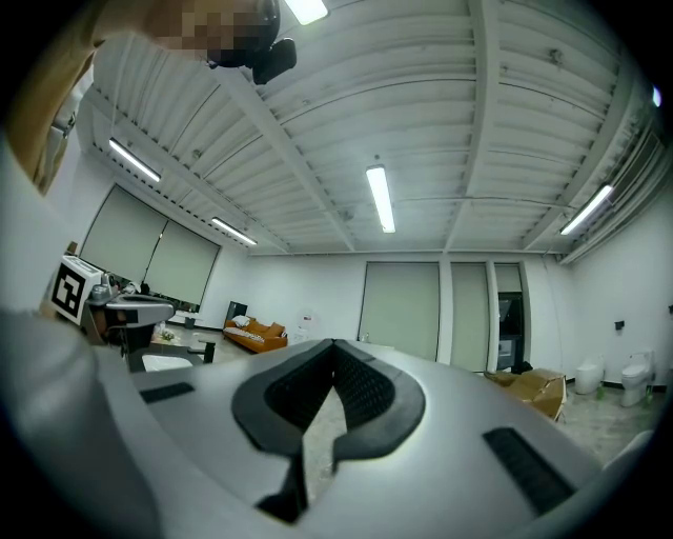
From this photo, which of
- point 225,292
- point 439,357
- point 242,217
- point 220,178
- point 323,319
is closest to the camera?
point 220,178

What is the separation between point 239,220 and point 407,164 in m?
3.140

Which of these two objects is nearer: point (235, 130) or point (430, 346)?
point (235, 130)

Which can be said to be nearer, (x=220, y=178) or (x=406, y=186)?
(x=406, y=186)

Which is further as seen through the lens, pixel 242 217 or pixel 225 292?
pixel 225 292

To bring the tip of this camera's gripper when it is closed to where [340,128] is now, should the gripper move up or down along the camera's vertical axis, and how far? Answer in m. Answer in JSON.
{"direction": "up", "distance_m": 1.386}

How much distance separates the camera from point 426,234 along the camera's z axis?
2.666 metres

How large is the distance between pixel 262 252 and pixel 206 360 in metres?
4.539

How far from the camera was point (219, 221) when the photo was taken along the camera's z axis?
2.720 metres

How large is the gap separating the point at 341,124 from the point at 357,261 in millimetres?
2743

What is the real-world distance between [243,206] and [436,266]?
13.268 feet

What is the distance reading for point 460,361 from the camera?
7.022 ft

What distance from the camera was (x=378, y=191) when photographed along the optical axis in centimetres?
158.7

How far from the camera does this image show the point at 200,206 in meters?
2.908

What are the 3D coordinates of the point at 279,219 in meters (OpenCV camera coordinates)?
(-1.124, -0.893, 3.030)

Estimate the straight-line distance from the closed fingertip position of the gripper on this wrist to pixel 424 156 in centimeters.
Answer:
199.1

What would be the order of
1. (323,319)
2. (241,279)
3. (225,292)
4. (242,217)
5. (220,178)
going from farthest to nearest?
(241,279)
(225,292)
(323,319)
(242,217)
(220,178)

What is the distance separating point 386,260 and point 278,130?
9.763ft

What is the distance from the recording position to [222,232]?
4.135 meters

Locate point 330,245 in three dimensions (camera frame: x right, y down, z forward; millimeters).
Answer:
(-104, -429, 3721)

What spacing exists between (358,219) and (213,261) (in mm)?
4508

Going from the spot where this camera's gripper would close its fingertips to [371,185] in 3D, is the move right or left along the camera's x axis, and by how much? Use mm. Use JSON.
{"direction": "right", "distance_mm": 389}

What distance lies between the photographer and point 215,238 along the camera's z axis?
4130 millimetres

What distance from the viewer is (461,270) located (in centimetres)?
268.8

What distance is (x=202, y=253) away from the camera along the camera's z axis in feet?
12.830

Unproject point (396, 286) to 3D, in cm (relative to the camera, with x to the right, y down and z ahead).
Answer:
(127.7, 47.4, 313.3)

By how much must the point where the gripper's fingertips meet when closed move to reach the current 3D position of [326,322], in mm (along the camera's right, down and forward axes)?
(-182, 1233, 3238)
